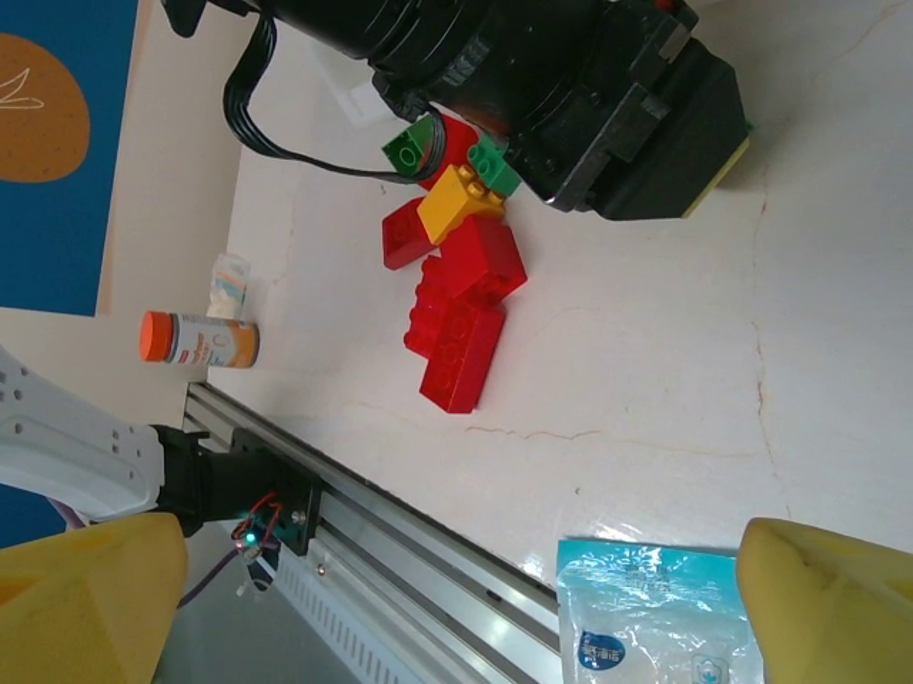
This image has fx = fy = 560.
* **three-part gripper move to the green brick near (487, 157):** right by 1.5 centimetres / up by 2.1 centimetres / forward by 27.3 centimetres
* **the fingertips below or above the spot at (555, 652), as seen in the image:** above
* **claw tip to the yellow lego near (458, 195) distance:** 26.2 centimetres
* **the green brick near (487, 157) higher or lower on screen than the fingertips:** higher
